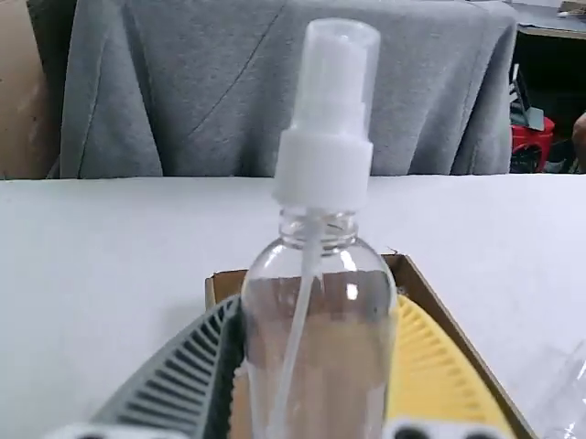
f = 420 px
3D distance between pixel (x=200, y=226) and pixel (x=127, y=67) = 0.163m
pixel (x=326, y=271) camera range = 0.094m
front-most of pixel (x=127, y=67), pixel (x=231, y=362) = pixel (x=231, y=362)
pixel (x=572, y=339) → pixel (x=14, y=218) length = 0.440m
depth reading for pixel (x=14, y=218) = 0.328m
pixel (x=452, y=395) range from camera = 0.079m
